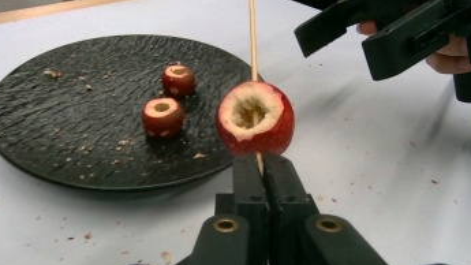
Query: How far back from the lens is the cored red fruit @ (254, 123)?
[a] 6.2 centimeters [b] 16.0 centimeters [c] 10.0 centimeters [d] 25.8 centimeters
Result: c
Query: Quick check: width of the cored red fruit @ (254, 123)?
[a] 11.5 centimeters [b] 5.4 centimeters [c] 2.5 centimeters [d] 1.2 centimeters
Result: c
